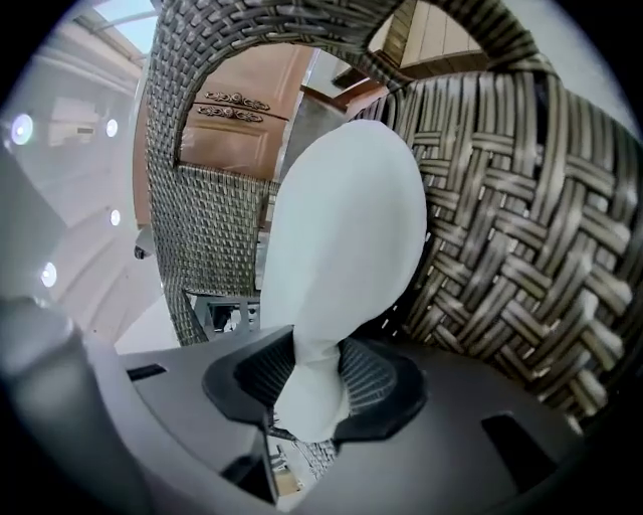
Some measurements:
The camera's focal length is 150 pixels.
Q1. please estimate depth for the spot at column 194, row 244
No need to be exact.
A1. 10 inches.

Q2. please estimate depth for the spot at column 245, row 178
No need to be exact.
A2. 9 inches.

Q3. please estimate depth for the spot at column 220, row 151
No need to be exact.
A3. 11 inches.

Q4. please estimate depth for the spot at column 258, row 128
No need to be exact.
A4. 11 inches.

